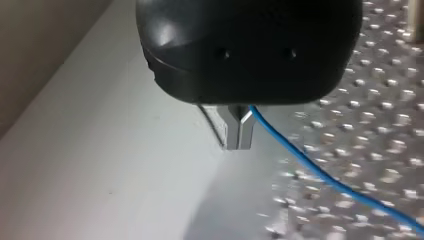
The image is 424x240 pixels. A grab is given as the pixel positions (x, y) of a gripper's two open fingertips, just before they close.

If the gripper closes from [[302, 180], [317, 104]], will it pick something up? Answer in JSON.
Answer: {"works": false, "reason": "slips"}

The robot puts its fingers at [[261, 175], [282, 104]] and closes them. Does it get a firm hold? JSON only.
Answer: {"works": true}

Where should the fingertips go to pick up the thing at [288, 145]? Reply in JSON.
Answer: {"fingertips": [[265, 124], [323, 178]]}

